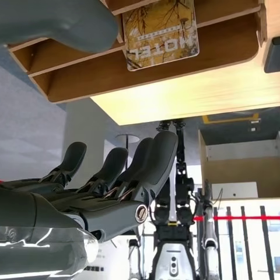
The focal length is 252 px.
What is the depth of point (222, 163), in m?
2.614
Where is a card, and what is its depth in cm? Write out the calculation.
Position in the image: (161, 32)
Opposite edges: (125, 40), (196, 23)
Apparent span = sqrt((196 - 125)^2 + (40 - 23)^2) = 73 px
Real span: about 5.1 cm
Depth = focal length * real span / apparent span = 252 * 5.1 / 73 = 17.6 cm
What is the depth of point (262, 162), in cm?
243.8
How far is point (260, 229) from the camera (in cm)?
328.5
